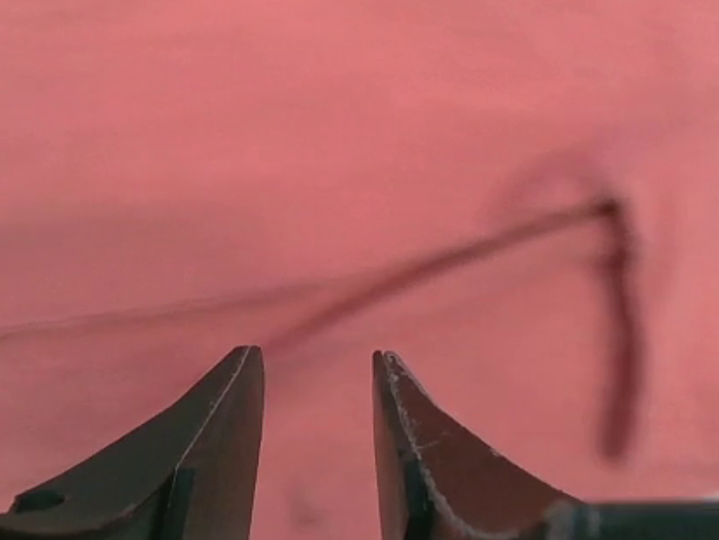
Tell me the sideways offset of the salmon t-shirt at [151, 99] relative to the end effector. I need it in m. -> 0.048 m to the left
Would the salmon t-shirt at [151, 99] remain out ahead of the end effector after it moves 0.03 m forward? -> Yes
